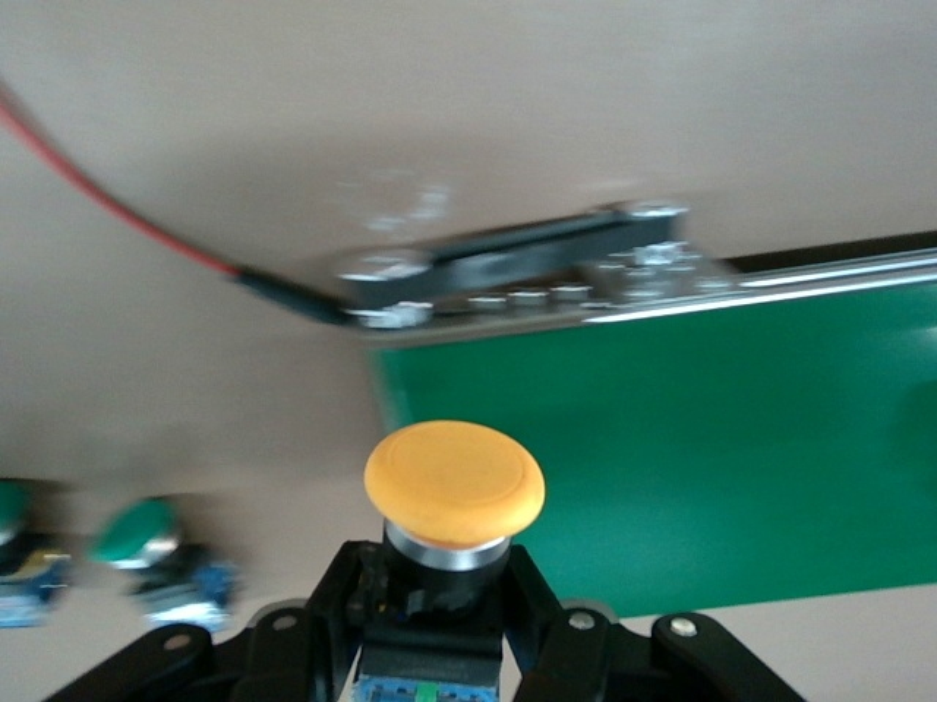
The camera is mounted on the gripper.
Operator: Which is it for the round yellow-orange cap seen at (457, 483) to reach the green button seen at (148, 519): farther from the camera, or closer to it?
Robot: farther
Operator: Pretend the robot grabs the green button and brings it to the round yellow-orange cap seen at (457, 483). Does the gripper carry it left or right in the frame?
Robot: right
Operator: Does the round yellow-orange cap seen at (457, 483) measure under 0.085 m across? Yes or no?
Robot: Yes.
